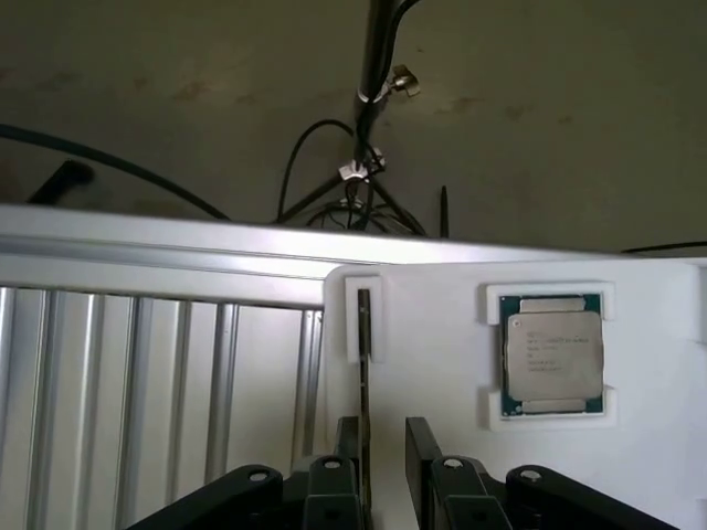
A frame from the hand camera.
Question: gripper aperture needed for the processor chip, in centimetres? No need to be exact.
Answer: The processor chip measures 4 cm across.

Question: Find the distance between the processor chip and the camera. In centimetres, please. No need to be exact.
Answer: The z-distance from the camera to the processor chip is 18 cm.

